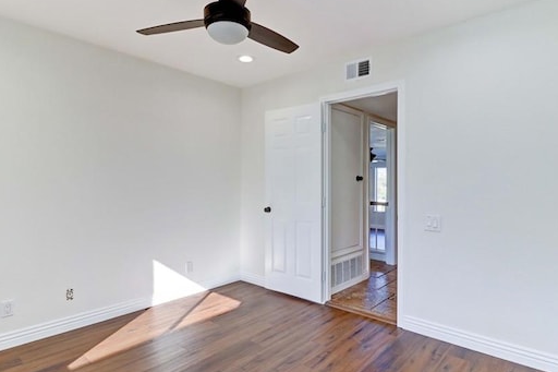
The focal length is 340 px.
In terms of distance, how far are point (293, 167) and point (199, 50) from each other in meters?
1.51

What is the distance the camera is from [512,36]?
2.35 meters

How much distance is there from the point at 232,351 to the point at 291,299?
48.0 inches

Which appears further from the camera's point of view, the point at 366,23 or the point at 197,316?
the point at 197,316

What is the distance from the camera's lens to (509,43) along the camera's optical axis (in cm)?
236

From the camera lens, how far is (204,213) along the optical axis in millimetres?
3995

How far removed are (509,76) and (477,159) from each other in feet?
2.02

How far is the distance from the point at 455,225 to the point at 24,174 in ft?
11.2

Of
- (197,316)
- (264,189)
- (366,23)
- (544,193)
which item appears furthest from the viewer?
(264,189)

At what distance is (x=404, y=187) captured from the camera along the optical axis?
9.38 feet

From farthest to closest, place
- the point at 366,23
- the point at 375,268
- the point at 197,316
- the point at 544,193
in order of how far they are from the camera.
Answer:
1. the point at 375,268
2. the point at 197,316
3. the point at 366,23
4. the point at 544,193

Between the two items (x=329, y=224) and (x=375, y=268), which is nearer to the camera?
(x=329, y=224)

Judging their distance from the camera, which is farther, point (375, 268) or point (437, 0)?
point (375, 268)

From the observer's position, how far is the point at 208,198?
403 centimetres

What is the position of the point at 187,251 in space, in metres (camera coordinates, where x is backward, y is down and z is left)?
(-3.83, 0.74, 1.02)

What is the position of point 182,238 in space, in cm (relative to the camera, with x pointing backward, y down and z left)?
(-378, 58, 107)

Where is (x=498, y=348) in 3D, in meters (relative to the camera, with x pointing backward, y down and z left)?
(-2.37, 1.18, -1.60)

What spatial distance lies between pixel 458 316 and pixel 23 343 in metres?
3.43

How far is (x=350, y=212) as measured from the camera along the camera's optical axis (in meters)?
4.13

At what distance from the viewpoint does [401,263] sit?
9.50 ft

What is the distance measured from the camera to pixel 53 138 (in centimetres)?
289

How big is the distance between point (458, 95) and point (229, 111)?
264 cm

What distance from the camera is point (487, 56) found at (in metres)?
2.46
